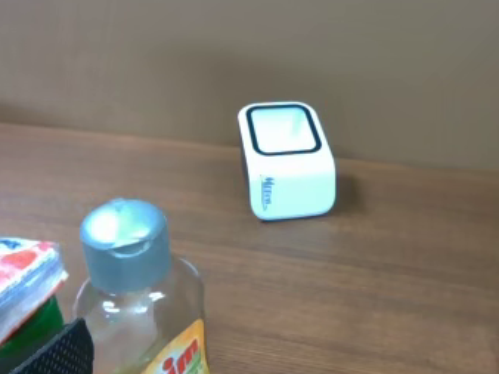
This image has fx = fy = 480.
left or right to line up w/ the bottle seen at (x=139, y=302)? Tell me briefly.
Left, judging by the image.
would 10 centimeters of forward travel leave the gripper short of the bottle seen at (x=139, y=302)
(Y/N)
N
